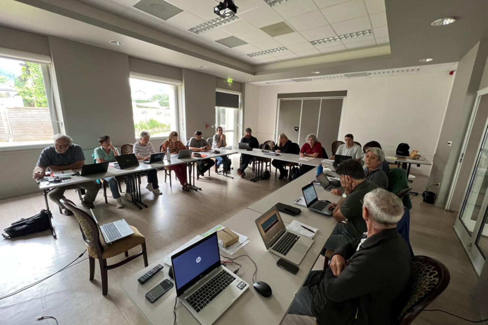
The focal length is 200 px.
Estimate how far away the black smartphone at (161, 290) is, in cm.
106.0
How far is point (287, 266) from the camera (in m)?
1.278
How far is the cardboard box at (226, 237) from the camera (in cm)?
146.6
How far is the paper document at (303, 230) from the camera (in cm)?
169.8
